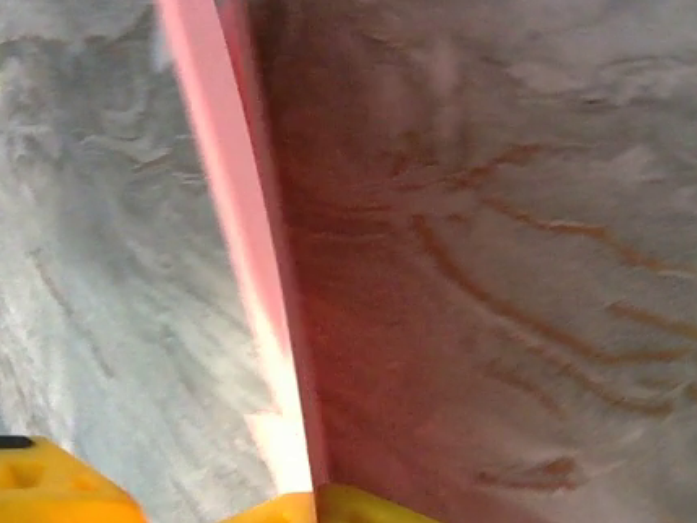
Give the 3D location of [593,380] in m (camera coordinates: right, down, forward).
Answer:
(0.037, 0.018, 0.099)

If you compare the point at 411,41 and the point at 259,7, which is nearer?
the point at 411,41

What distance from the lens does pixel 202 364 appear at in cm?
20.7

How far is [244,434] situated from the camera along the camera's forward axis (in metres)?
0.19

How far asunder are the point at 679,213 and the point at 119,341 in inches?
9.26

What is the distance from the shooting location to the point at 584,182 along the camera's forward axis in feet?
0.31

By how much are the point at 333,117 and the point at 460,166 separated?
3.4 cm

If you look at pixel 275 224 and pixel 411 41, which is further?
pixel 275 224

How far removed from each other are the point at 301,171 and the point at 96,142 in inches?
5.24

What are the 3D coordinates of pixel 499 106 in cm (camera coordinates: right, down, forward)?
(2.4, -2.4, 10.2)

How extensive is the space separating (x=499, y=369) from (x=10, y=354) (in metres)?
0.47

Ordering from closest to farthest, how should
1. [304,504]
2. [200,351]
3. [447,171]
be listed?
[304,504]
[447,171]
[200,351]

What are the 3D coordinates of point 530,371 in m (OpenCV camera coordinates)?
(0.030, 0.018, 0.107)

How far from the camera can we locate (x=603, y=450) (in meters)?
0.10

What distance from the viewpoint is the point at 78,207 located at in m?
0.28

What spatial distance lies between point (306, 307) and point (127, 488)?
0.673ft

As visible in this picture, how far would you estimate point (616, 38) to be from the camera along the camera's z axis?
0.09 m

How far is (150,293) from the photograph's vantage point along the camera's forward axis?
230 mm

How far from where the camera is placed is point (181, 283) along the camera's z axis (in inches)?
8.14

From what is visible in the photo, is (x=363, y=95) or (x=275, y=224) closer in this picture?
(x=363, y=95)

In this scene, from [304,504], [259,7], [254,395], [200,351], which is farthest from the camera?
[200,351]

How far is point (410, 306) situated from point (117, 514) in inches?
3.22

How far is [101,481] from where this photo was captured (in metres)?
0.14
